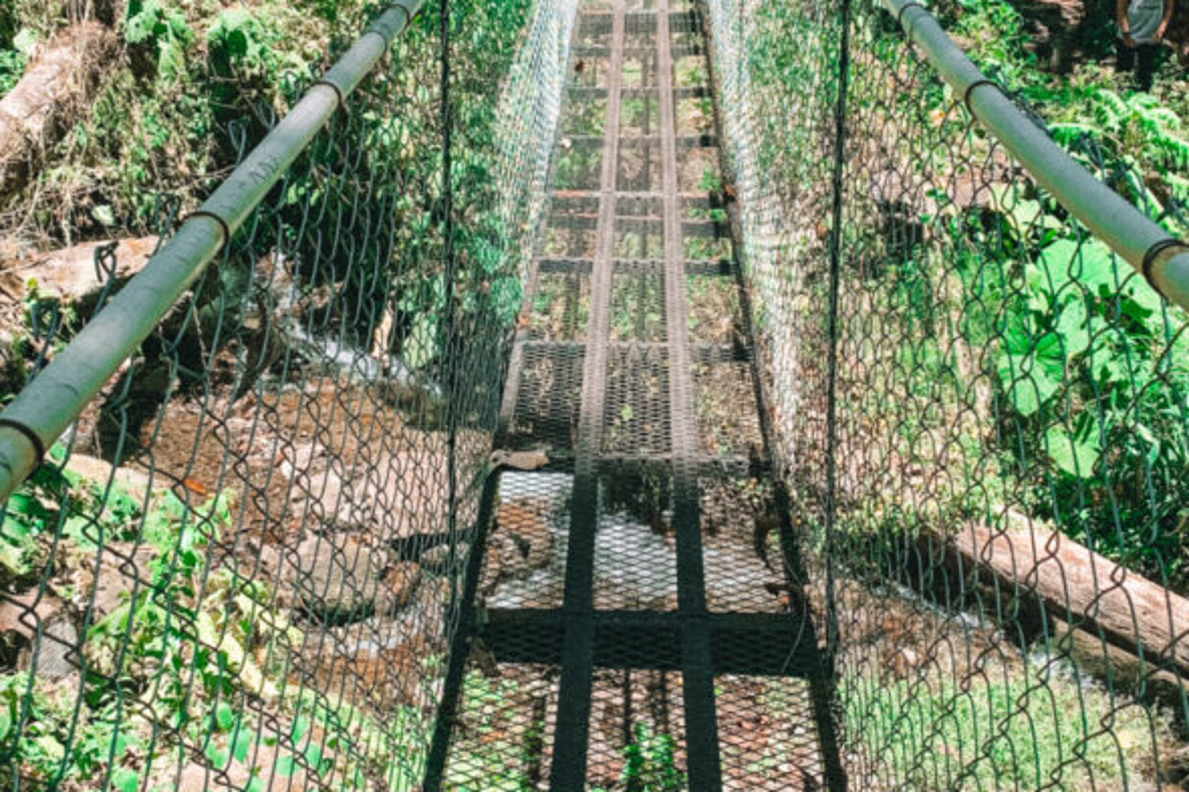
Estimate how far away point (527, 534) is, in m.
2.408
